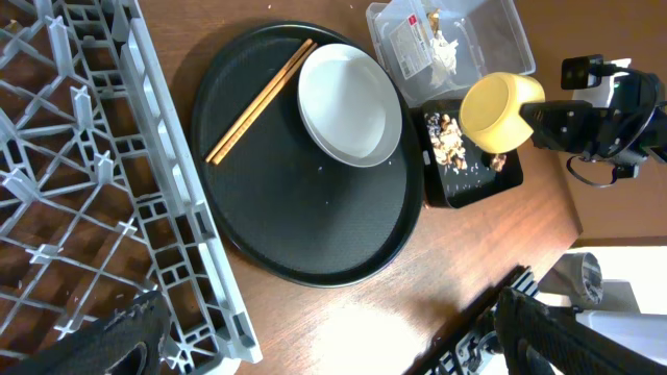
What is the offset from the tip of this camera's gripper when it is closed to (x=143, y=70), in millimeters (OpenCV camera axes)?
(-161, -134, 187)

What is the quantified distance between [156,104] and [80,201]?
0.384 ft

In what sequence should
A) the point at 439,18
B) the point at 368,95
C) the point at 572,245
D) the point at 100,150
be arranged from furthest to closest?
the point at 572,245
the point at 439,18
the point at 368,95
the point at 100,150

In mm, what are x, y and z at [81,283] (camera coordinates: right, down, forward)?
(-221, 83, 293)

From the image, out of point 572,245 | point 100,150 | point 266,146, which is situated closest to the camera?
point 100,150

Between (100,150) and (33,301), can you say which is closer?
(33,301)

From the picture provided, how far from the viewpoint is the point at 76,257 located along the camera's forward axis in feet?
0.965

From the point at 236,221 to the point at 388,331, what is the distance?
272mm

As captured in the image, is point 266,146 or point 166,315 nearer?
point 166,315

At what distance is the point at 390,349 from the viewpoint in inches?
18.92

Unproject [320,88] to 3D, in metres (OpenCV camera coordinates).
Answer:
(-0.021, -0.144, 0.481)

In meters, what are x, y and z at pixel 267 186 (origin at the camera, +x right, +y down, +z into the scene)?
(-0.083, -0.003, 0.416)

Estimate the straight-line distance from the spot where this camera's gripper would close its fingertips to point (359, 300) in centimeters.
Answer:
39.0

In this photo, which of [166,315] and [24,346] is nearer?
[166,315]

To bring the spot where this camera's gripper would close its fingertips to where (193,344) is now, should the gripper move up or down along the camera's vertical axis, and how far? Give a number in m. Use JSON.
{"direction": "down", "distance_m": 0.117}

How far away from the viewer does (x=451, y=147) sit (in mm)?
627

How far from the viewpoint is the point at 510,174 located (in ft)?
2.256

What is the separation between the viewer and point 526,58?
67.9 centimetres

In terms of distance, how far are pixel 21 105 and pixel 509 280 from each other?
30.81 inches

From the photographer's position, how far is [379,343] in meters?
0.473

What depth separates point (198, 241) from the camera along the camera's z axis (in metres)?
0.276

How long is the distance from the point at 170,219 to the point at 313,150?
20.2 centimetres

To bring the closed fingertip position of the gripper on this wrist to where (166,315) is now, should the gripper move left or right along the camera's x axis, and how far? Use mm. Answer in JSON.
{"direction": "left", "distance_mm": 47}

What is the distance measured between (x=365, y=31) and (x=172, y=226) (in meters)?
0.438

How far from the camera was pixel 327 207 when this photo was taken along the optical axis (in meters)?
0.459

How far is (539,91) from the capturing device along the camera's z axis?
1.514 feet

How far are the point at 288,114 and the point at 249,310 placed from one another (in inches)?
9.83
